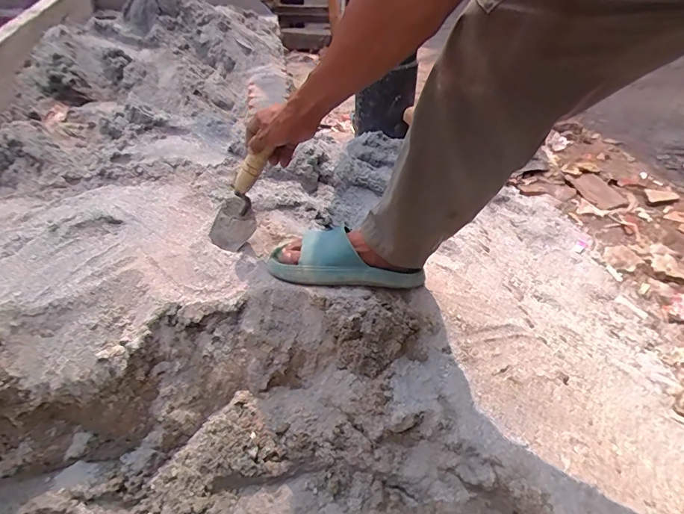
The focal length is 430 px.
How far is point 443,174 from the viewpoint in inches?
23.58

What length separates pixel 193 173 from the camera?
3.125ft

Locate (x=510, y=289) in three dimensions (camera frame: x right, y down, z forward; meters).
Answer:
(0.350, 0.067, 0.898)

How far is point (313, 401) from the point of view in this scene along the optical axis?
0.750m

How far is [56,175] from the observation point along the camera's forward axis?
0.929 meters

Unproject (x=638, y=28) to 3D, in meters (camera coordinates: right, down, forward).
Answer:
(0.288, -0.222, 0.421)

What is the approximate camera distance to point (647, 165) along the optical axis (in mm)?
1587

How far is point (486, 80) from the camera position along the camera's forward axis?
48.5cm

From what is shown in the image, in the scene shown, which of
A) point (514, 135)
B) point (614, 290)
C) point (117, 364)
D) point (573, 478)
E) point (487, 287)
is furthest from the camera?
point (614, 290)

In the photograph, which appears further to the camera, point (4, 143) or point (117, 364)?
point (4, 143)

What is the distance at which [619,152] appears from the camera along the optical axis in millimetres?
1619

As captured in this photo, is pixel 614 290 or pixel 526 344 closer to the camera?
pixel 526 344

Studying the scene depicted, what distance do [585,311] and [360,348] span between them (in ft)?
2.078

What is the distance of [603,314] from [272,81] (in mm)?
1397

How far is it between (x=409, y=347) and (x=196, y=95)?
4.537ft

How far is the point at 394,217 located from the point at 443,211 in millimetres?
76

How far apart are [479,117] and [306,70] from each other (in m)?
2.274

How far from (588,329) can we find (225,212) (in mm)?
841

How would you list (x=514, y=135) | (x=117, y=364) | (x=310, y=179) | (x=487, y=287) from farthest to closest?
(x=310, y=179)
(x=487, y=287)
(x=117, y=364)
(x=514, y=135)

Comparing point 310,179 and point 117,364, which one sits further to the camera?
point 310,179

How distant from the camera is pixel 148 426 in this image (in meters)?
0.759

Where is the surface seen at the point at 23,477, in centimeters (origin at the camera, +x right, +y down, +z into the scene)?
(-56.1, 38.9, 76.2)

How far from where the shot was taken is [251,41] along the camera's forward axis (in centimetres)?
184.1
